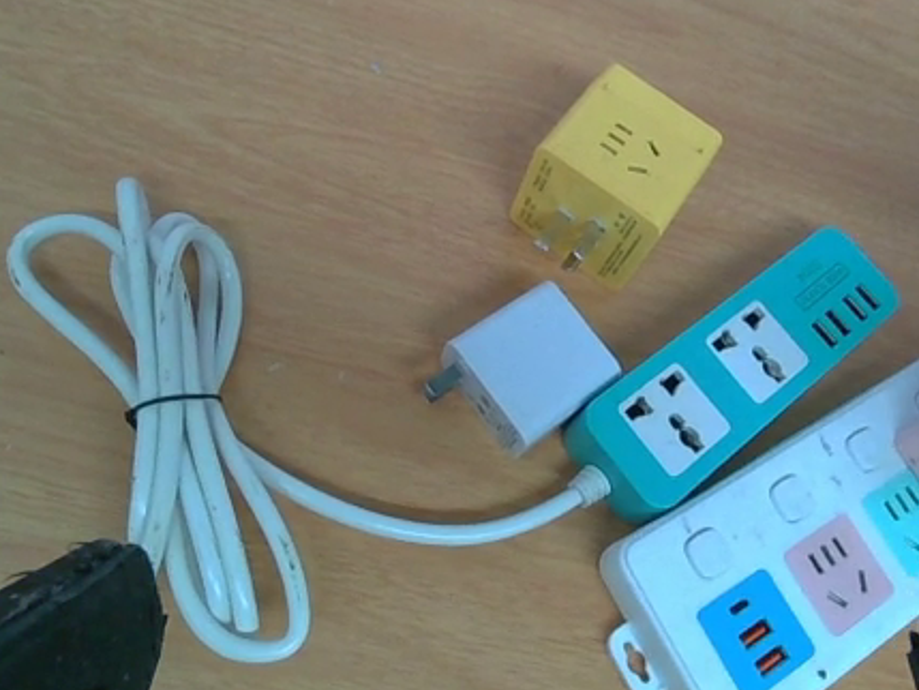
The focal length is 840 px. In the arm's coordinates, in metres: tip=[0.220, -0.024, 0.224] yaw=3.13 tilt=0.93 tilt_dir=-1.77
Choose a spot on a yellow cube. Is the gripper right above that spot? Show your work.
Yellow cube: at (615, 168)
Going straight down, the gripper lands at: (376, 664)
Gap right in the picture ≈ 0.071 m
Gap up in the picture ≈ 0.177 m
Picture right, in the arm's axes = (cos(yaw), sin(yaw)) = (cos(3.13), sin(3.13)) = (-1.000, 0.012)
Picture up, in the arm's axes = (-sin(yaw), cos(yaw)) = (-0.012, -1.000)
Move = gap right × picture right + gap up × picture up = 0.071 × (-1.000, 0.012) + 0.177 × (-0.012, -1.000) = (-0.073, -0.176) m
Target = tip + move = (0.220, -0.024) + (-0.073, -0.176) = (0.147, -0.200) m
Length of the move = √((-0.073)² + (-0.176)²) = 0.191 m
Lined up (within 0.02 m)? 0.191 ≥ 0.02, so no
